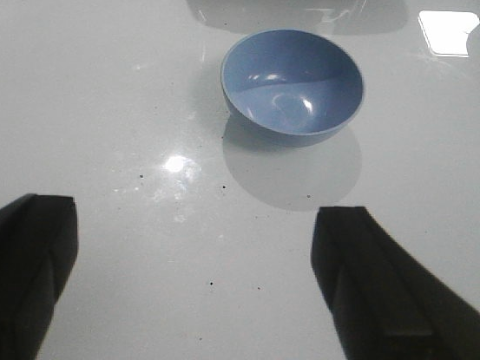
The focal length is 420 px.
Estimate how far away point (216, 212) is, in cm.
38.2
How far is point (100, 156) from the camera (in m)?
0.41
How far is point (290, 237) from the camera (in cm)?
37.0
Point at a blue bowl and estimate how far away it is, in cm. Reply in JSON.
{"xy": [292, 86], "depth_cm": 46.0}
